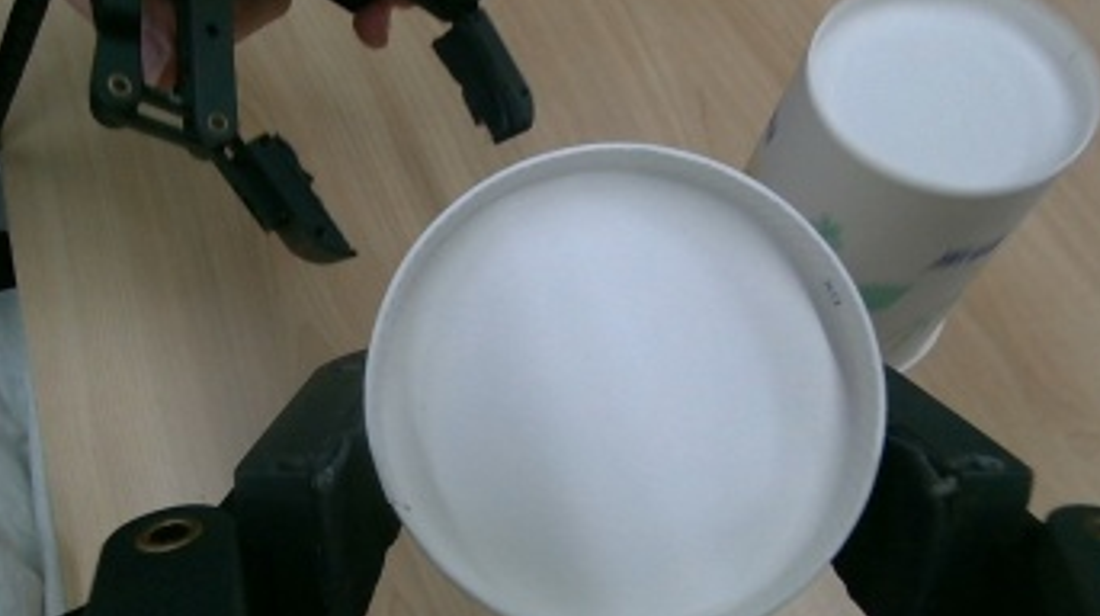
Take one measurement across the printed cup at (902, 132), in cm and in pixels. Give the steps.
True size ≈ 5.8 cm
Edges: (805, 56), (1017, 222)
Apparent size = sqrt((1017 - 805)^2 + (222 - 56)^2) = 269 px
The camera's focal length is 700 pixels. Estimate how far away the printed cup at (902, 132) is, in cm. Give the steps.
Distance = focal length * true size / apparent size = 700 * 5.8 / 269 = 15.1 cm
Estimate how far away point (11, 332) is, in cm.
34.9
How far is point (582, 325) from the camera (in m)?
0.08
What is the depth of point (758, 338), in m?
0.08
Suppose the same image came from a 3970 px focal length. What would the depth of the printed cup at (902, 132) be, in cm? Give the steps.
Distance = focal length * true size / apparent size = 3970 * 5.8 / 269 = 85.6 cm
